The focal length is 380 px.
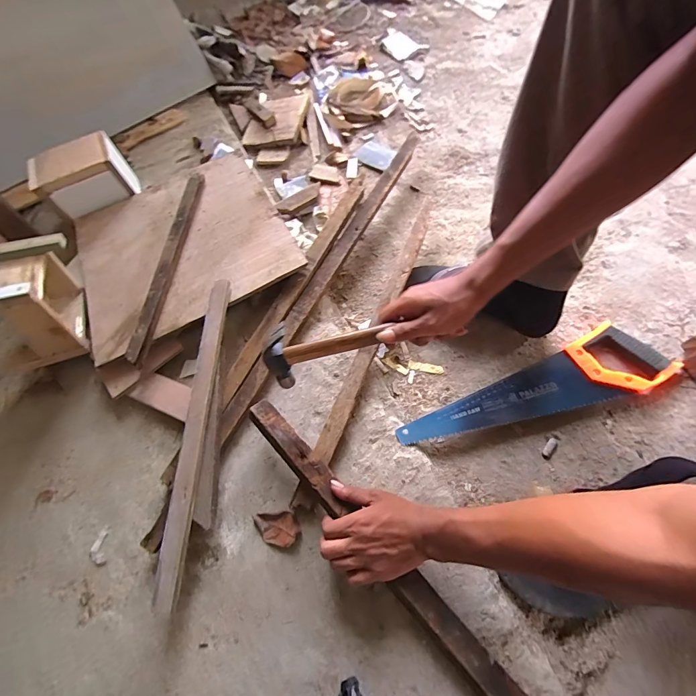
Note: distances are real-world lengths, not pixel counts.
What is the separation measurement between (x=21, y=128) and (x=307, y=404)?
1.12m

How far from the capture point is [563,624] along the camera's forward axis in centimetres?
46.9

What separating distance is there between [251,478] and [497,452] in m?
0.37

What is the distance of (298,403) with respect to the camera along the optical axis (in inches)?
23.51

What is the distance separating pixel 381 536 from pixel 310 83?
3.611ft

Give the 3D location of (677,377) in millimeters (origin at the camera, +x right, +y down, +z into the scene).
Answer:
(507, 45, 581)

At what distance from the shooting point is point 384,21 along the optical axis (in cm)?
113.0

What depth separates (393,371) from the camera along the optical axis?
63.9 centimetres

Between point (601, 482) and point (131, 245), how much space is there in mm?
889

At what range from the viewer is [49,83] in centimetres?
95.4

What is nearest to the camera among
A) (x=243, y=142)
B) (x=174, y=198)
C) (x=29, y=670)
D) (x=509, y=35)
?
(x=29, y=670)

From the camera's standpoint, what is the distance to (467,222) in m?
0.77

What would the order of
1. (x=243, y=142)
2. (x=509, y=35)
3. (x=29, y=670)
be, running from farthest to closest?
(x=509, y=35), (x=243, y=142), (x=29, y=670)

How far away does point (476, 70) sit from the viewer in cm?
100.3

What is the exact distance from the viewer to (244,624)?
477 millimetres

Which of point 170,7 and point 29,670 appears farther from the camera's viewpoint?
point 170,7

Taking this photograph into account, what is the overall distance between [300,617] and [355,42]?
4.562ft

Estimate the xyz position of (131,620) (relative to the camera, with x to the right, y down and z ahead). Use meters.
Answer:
(-0.283, 0.355, 0.492)

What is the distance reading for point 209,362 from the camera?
0.58 metres

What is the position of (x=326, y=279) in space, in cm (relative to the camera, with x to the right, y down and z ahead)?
(-3.9, -12.3, 67.5)

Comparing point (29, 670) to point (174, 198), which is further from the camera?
point (174, 198)

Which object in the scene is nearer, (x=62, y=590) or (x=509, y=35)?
(x=62, y=590)

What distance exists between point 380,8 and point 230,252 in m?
1.02
